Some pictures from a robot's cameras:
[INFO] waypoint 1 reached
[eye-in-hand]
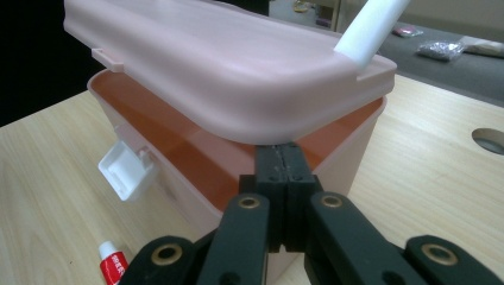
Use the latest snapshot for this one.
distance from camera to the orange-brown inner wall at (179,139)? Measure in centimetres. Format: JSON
{"answer_cm": 34.6}

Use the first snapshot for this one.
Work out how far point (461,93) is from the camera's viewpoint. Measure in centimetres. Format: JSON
{"answer_cm": 147.2}

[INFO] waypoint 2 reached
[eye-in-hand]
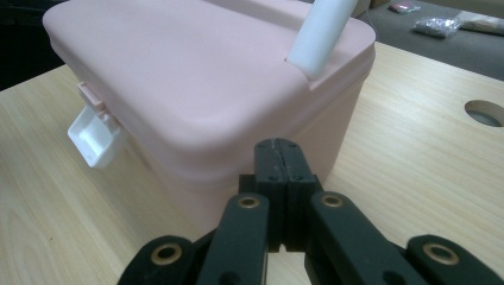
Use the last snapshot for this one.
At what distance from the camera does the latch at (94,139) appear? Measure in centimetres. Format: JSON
{"answer_cm": 16.9}

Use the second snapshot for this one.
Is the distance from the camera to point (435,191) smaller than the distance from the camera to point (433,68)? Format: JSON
{"answer": true}

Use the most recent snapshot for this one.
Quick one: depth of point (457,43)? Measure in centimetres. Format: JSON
{"answer_cm": 165.4}

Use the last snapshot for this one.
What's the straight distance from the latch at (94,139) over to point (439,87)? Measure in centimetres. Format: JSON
{"answer_cm": 41.4}

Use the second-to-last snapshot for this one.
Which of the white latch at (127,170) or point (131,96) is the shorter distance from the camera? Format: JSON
{"answer": "white latch at (127,170)"}

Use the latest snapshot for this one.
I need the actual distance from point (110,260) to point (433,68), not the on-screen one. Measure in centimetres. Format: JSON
{"answer_cm": 47.5}

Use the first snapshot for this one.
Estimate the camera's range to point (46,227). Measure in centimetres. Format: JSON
{"answer_cm": 26.9}

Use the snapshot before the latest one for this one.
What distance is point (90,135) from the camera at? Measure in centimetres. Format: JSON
{"answer_cm": 36.7}

